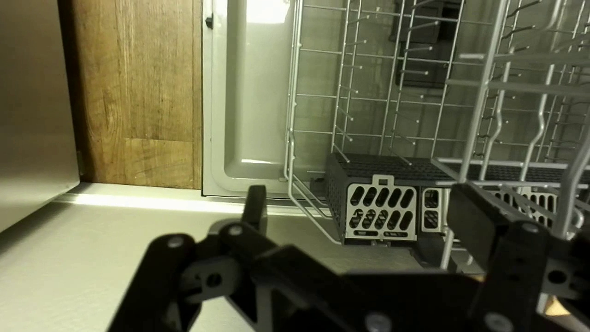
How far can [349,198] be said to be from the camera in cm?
40.8

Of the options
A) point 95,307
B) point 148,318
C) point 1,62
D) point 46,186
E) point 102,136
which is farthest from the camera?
point 102,136

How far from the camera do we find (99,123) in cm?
70.8

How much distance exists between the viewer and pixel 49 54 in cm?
57.5

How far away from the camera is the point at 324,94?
578 millimetres

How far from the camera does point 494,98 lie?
23.51 inches

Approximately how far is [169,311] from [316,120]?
0.53 metres

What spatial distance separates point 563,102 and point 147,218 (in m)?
0.78

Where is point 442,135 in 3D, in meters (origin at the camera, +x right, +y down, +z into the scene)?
(0.266, -0.057, 0.617)

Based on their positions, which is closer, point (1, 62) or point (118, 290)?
point (118, 290)

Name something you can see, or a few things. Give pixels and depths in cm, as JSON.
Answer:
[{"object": "lowered door", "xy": [258, 91], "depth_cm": 56.3}, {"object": "dark cutlery basket", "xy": [380, 209], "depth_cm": 41.0}]

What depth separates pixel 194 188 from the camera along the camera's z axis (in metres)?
0.76

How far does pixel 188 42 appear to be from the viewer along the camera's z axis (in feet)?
2.22

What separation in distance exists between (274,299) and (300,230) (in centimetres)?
52.6

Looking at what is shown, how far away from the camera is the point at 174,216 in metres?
0.63

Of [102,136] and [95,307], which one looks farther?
[102,136]

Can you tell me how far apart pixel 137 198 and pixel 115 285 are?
0.868ft

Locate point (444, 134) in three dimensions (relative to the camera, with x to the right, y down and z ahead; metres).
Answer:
(0.269, -0.058, 0.617)
